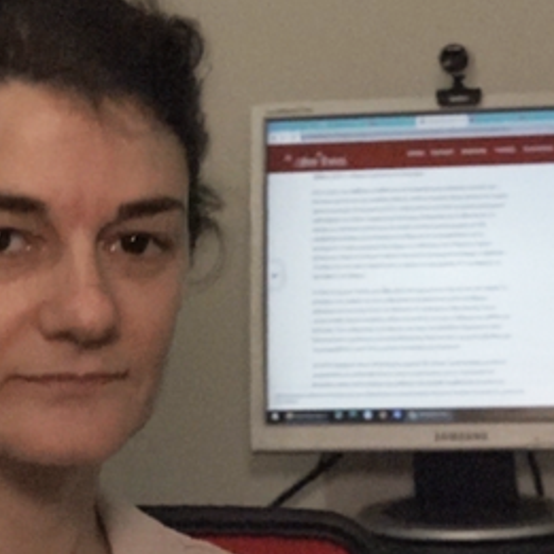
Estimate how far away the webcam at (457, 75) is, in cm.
155.7
